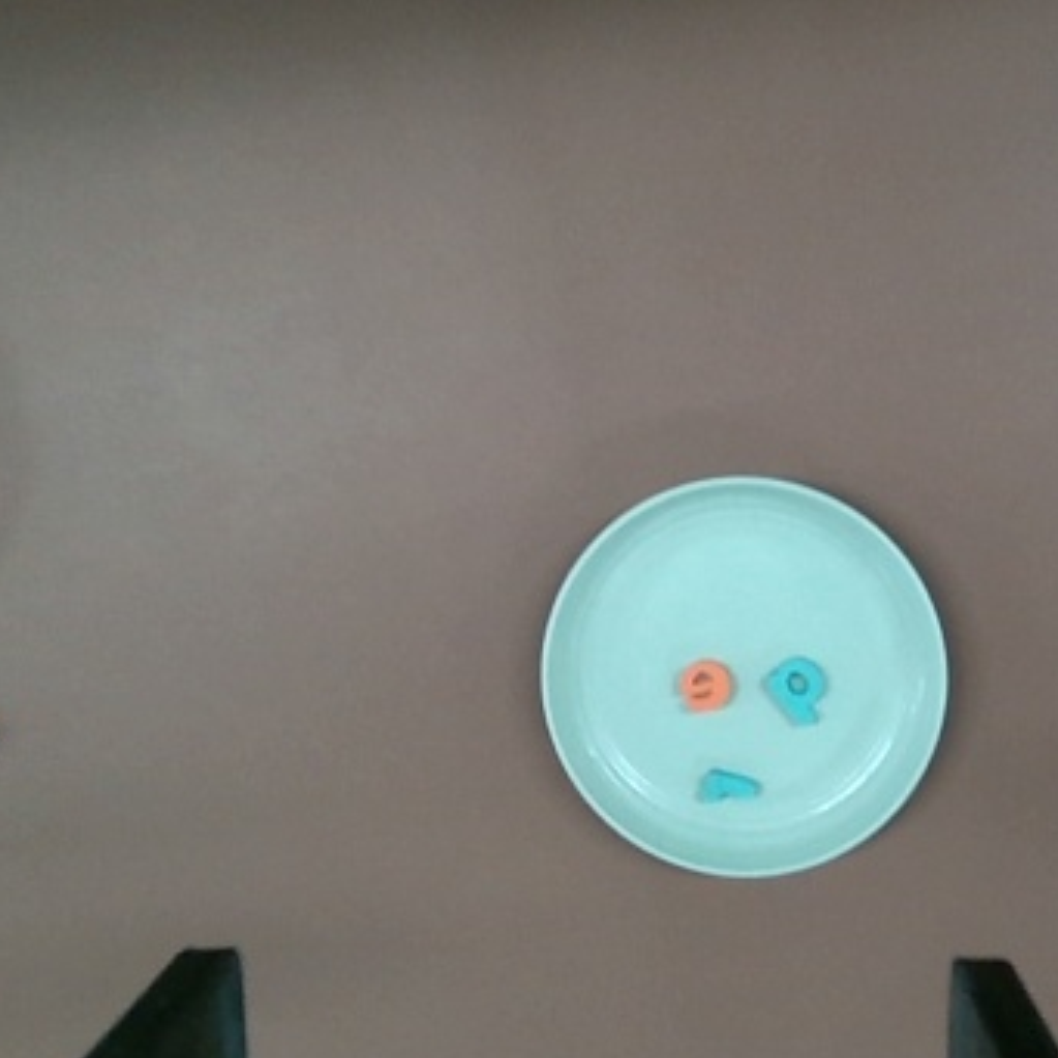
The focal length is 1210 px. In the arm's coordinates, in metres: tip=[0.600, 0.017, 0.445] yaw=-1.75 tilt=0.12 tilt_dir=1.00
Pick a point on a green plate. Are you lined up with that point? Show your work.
Green plate: at (618, 634)
Spot straight below the gripper: (755, 603)
Offset right in the image ≈ -0.070 m
Offset up in the image ≈ -0.015 m
Image right, in the arm's axes = (cos(yaw), sin(yaw)) = (cos(-1.75), sin(-1.75)) = (-0.178, -0.984)
Image up, in the arm's axes = (-sin(yaw), cos(yaw)) = (0.984, -0.178)
Move = offset right * image right + offset up * image up = -0.070 * (-0.178, -0.984) + (-0.015) * (0.984, -0.178) = (-0.002, 0.072) m
New position = tip + move = (0.600, 0.017) + (-0.002, 0.072) = (0.598, 0.089) m
Length of the move = sqrt((-0.002)^2 + 0.072^2) = 0.072 m
Lined up (within 0.02 m)? 0.072 >= 0.02, so no
